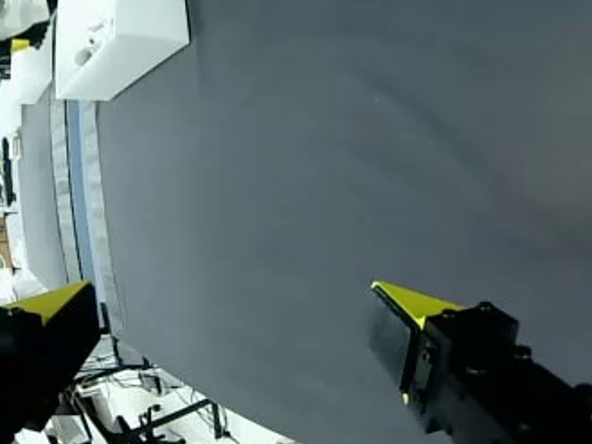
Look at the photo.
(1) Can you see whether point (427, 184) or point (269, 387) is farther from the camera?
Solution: Point (269, 387).
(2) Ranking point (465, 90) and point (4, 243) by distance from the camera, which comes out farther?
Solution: Point (4, 243).
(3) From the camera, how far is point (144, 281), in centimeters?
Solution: 81.4 cm.
